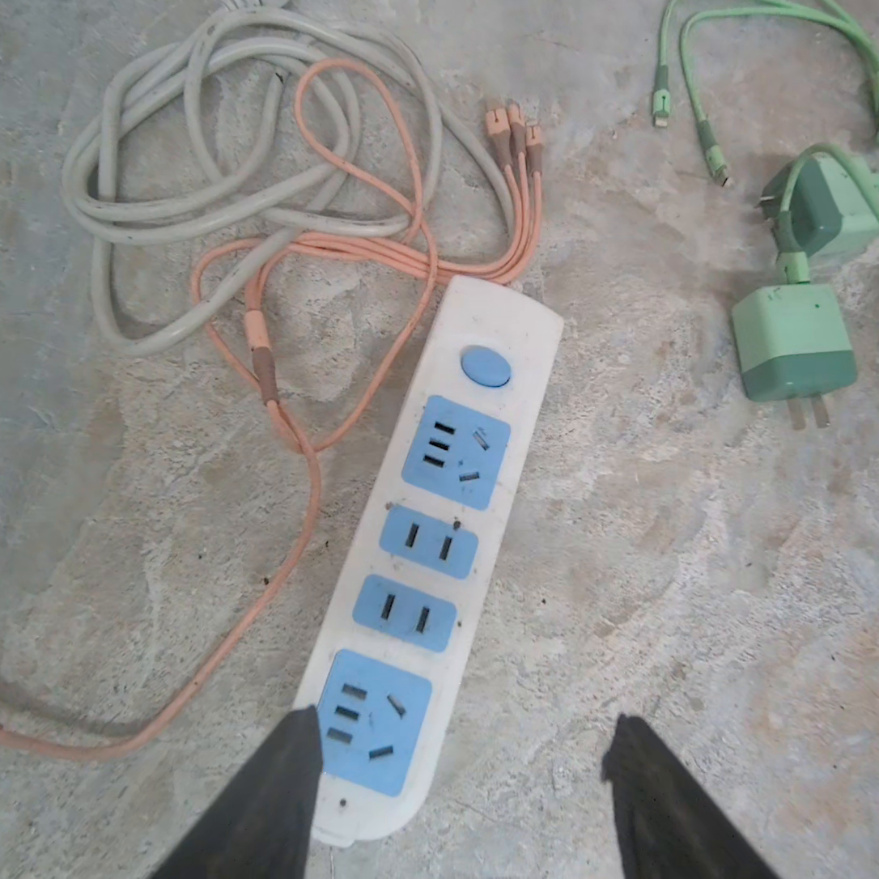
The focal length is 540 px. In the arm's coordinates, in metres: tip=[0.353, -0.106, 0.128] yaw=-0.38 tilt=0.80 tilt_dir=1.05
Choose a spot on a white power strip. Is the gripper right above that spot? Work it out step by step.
White power strip: at (391, 651)
Where the gripper would land: (420, 682)
Offset right in the image ≈ -0.010 m
Offset up in the image ≈ 0.009 m
Image right, in the arm's axes = (cos(yaw), sin(yaw)) = (cos(-0.38), sin(-0.38)) = (0.929, -0.371)
Image up, in the arm's axes = (-sin(yaw), cos(yaw)) = (0.371, 0.929)
Move = offset right * image right + offset up * image up = -0.010 * (0.929, -0.371) + 0.009 * (0.371, 0.929) = (-0.006, 0.012) m
Target = tip + move = (0.353, -0.106) + (-0.006, 0.012) = (0.347, -0.094) m
Length of the move = sqrt((-0.006)^2 + 0.012^2) = 0.013 m
Lined up (within 0.02 m)? 0.013 < 0.02, so yes
